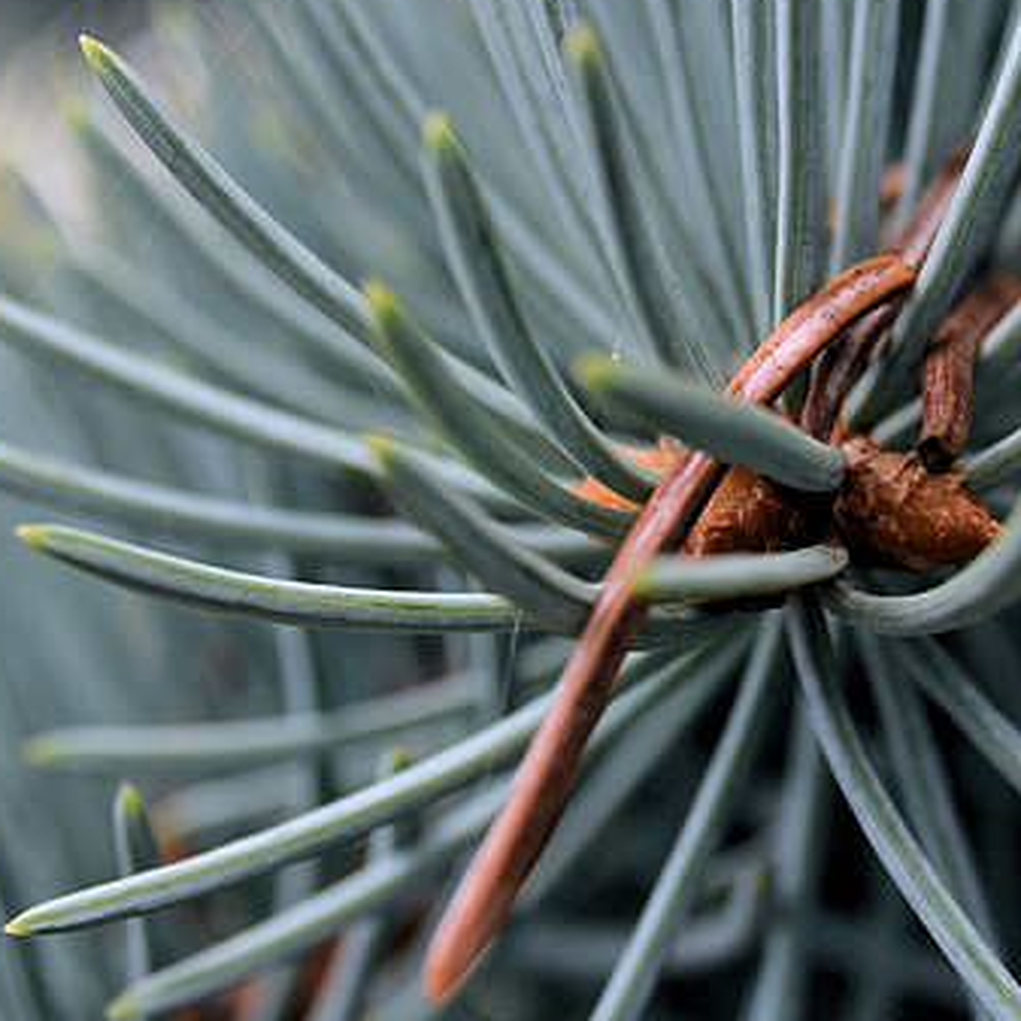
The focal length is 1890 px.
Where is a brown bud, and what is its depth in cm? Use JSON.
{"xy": [907, 513], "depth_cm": 6.0}
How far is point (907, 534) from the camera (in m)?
0.060
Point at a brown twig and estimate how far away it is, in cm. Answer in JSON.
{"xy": [619, 634], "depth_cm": 5.2}
